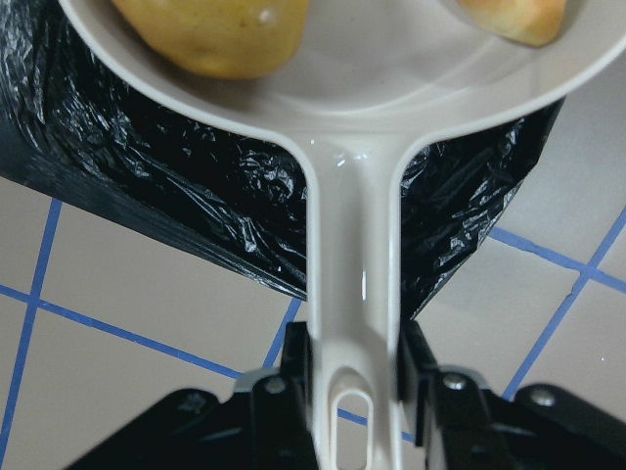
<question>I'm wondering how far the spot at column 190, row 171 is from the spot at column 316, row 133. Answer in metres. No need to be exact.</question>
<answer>0.17</answer>
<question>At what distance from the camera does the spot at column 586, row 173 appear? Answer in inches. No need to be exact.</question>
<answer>15</answer>
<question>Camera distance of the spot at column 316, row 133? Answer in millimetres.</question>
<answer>154</answer>
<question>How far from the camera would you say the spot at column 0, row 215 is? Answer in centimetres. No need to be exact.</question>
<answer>42</answer>
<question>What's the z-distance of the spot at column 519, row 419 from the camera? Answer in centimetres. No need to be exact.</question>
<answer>10</answer>
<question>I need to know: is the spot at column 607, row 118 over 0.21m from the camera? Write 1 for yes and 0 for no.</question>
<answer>1</answer>
